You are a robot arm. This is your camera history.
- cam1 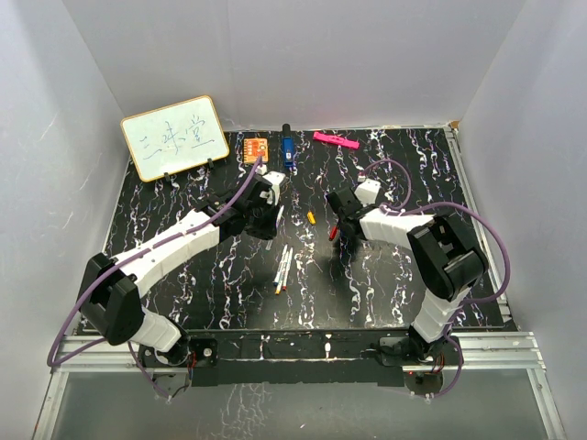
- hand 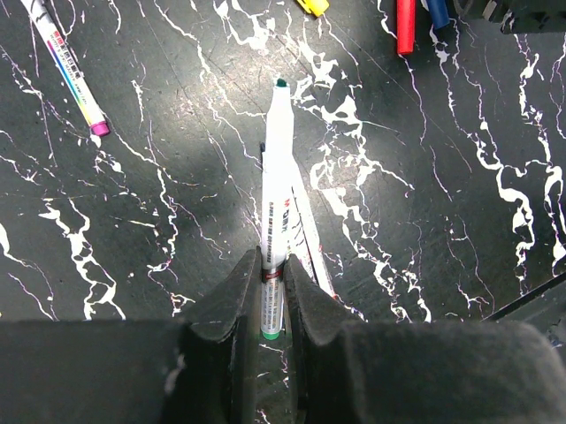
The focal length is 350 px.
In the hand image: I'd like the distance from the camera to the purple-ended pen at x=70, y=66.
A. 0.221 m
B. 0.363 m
A.
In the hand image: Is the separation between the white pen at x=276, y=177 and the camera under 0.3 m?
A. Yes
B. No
A.
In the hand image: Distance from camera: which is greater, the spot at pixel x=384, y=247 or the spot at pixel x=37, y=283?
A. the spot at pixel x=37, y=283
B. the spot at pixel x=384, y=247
B.
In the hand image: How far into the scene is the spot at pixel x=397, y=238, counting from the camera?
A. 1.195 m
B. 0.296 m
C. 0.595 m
B.
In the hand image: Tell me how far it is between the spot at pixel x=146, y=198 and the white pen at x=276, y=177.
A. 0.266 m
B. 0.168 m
B.
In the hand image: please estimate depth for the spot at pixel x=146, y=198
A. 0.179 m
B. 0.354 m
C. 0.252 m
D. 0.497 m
C.
